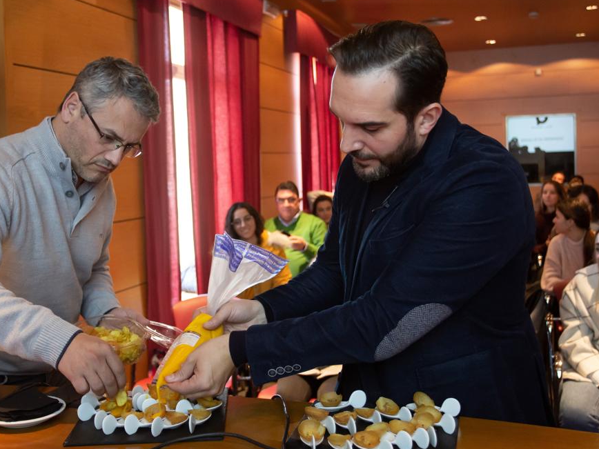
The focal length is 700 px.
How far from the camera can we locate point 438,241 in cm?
142

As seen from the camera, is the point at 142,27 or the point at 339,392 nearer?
the point at 339,392

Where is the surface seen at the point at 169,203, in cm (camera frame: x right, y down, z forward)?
(-87, -14, 463)

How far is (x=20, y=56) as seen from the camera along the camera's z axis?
10.7 feet

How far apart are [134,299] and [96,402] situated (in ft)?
9.97

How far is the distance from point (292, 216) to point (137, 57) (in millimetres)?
2073

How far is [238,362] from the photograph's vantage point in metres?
1.40

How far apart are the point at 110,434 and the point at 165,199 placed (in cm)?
332

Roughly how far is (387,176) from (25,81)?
2353 mm

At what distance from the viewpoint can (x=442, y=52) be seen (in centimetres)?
144

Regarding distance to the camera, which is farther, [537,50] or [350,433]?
[537,50]

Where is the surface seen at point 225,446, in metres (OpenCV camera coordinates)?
(-0.14, 0.41, 1.27)

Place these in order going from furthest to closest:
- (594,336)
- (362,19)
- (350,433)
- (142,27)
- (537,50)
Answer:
(537,50) → (362,19) → (142,27) → (594,336) → (350,433)

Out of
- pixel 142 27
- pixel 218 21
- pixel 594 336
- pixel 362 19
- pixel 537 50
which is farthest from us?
pixel 537 50

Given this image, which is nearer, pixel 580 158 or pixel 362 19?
pixel 362 19

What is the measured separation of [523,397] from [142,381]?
88.4 inches

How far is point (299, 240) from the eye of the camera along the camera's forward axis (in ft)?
18.1

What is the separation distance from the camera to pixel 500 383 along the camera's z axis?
1.53 meters

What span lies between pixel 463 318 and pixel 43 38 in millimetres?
2751

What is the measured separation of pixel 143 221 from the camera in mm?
4491

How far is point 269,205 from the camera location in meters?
6.96

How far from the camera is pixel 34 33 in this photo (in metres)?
3.36

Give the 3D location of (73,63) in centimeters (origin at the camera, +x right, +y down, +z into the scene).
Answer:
(-120, -85, 367)
